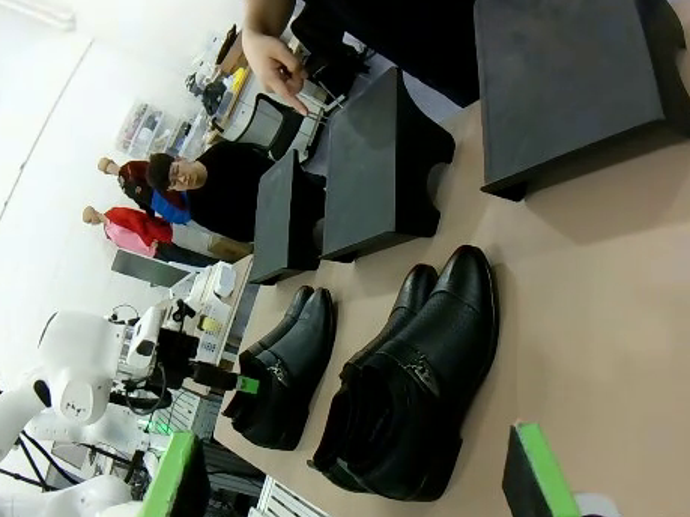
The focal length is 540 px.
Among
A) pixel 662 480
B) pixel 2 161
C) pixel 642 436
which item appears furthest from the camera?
pixel 2 161

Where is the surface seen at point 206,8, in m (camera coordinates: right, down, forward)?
(-1.243, -2.295, 4.496)

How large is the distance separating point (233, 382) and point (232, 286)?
1.581 meters

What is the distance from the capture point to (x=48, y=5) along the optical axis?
4337mm

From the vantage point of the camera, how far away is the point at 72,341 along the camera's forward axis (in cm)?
71.8

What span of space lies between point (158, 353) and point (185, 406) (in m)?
1.656

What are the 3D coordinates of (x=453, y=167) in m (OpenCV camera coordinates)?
(0.149, -0.126, 0.733)

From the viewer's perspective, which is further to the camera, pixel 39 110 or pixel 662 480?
pixel 39 110

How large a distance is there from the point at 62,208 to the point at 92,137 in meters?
0.778

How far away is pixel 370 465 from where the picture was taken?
1.544 ft

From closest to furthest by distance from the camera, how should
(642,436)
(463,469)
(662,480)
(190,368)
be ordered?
(662,480), (642,436), (463,469), (190,368)

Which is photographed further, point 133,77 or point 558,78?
point 133,77

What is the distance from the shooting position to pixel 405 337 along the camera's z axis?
521 mm

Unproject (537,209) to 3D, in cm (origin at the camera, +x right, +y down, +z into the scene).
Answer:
(20.0, -5.2, 54.0)

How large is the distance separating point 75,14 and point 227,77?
5.596 ft

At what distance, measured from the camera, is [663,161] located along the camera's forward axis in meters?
0.408

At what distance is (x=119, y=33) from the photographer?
4766mm

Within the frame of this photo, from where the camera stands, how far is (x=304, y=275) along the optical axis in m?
1.083

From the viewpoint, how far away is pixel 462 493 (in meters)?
0.468

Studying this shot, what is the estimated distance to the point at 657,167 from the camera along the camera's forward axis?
413mm

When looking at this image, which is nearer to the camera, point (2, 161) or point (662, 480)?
point (662, 480)

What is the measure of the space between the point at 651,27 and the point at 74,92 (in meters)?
5.483

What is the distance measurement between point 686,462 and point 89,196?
526.0cm
